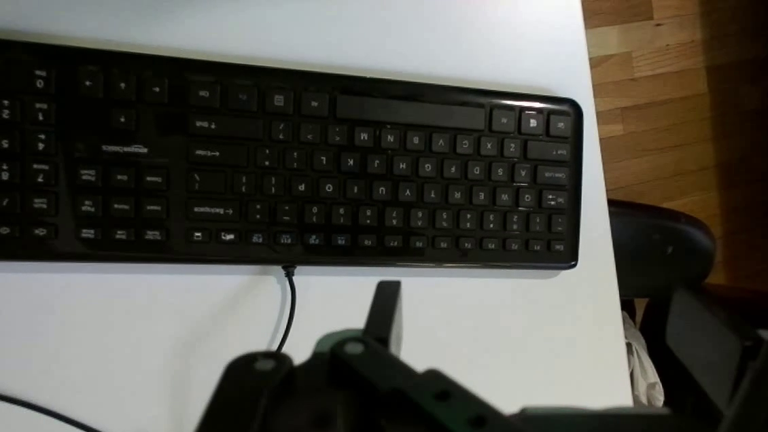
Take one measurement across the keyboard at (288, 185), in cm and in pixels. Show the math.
Physical span ≈ 13.7 cm
Endpoints: (286, 264), (291, 69)
Apparent span = sqrt((291 - 286)^2 + (264 - 69)^2) = 195 px
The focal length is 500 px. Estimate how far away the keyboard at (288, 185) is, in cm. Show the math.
Depth = focal length * physical span / apparent span = 500 * 13.7 / 195 = 35.1 cm
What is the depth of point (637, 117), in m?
1.25
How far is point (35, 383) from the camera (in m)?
0.35
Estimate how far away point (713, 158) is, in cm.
132.4
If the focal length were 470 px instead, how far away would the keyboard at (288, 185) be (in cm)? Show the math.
Depth = focal length * physical span / apparent span = 470 * 13.7 / 195 = 33.0 cm
